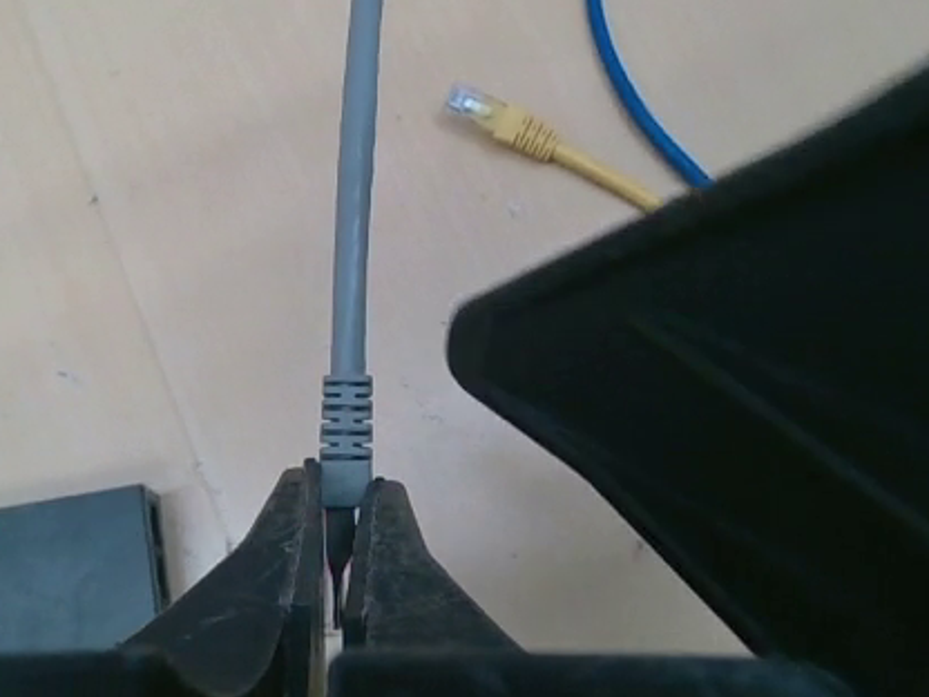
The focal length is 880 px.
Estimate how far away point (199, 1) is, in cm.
33.5
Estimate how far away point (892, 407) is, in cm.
8.4
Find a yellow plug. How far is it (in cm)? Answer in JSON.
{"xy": [523, 132], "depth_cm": 31.6}
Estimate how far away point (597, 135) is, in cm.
32.2
